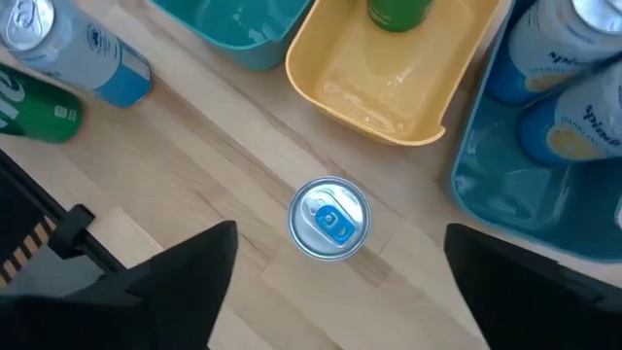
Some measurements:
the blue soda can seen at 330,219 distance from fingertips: 3.2 in.
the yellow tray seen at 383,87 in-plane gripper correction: 2.5 in to the right; 1.1 in up.
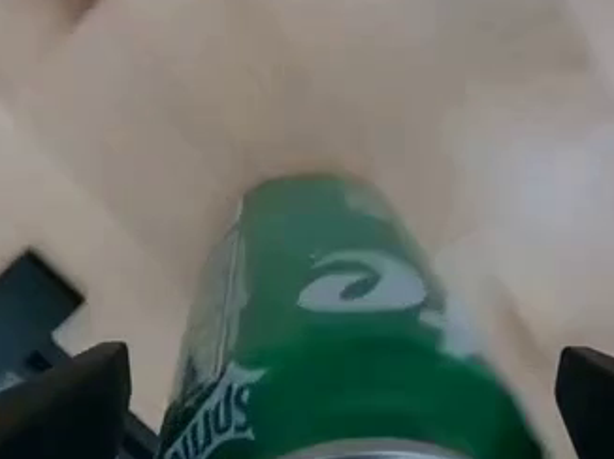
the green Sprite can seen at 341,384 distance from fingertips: 1.1 in.
